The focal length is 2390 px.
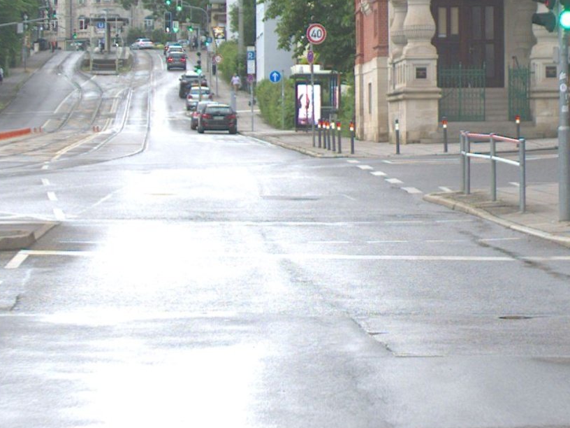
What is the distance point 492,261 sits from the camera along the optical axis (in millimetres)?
22865

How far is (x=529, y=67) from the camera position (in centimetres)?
7105

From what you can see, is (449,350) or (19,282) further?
(19,282)

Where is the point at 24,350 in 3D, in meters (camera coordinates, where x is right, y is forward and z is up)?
(-1.54, 14.16, -0.80)

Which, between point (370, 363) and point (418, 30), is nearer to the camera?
point (370, 363)

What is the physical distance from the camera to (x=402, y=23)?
7499 cm

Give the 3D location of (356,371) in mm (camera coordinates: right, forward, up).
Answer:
(395, 13307, -868)

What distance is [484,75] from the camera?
7114cm

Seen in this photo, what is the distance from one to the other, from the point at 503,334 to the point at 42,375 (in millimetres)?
3672

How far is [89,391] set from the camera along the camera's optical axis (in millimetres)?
12337

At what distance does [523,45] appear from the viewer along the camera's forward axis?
7121cm

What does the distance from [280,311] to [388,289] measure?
2521 millimetres

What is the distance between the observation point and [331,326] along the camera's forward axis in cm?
1593

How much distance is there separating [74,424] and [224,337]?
4078 millimetres

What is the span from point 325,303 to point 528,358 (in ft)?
12.8

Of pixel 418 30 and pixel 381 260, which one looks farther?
pixel 418 30

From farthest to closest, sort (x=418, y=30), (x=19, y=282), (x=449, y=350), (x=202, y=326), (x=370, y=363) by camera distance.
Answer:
(x=418, y=30)
(x=19, y=282)
(x=202, y=326)
(x=449, y=350)
(x=370, y=363)

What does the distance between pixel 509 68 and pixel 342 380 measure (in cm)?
5907

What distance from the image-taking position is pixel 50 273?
20.2 m

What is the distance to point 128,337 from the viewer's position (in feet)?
50.1

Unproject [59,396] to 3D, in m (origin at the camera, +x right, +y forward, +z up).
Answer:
(-1.13, 12.02, -0.91)

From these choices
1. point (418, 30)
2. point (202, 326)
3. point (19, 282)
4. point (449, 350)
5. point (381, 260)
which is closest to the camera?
point (449, 350)

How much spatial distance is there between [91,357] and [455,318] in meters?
3.49
